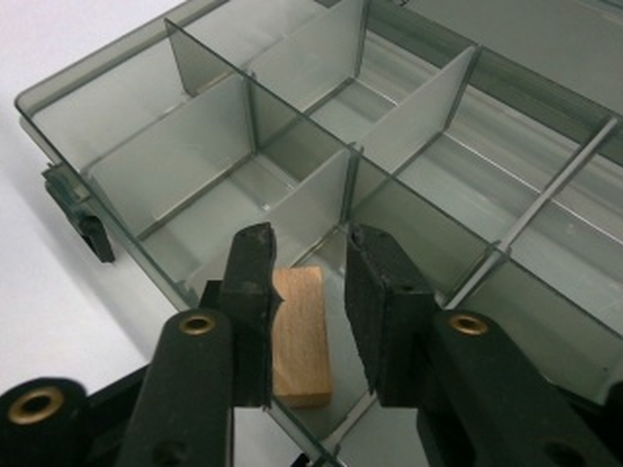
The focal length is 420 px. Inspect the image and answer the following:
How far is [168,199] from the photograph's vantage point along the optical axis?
0.153 meters

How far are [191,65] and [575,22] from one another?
0.190 m

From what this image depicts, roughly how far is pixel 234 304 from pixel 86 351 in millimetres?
99

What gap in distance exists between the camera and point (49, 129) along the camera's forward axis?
5.69 inches

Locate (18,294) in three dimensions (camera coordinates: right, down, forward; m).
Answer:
(-0.106, 0.022, 0.143)

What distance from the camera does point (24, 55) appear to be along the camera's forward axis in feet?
0.681

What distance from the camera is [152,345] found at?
13.6 cm

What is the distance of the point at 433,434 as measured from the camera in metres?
0.067

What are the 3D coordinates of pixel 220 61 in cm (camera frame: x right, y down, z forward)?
(-3.2, -6.1, 14.7)

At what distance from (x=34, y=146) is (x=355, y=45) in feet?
0.484

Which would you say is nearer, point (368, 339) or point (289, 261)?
point (368, 339)

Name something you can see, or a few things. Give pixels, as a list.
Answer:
- compartment box (546, 195)

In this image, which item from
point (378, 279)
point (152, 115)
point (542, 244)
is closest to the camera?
point (378, 279)

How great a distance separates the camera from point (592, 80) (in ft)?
0.656

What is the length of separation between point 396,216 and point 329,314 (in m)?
0.038

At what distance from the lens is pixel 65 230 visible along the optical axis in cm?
15.7

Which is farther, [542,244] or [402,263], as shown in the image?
[542,244]

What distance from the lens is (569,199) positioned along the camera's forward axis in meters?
0.167
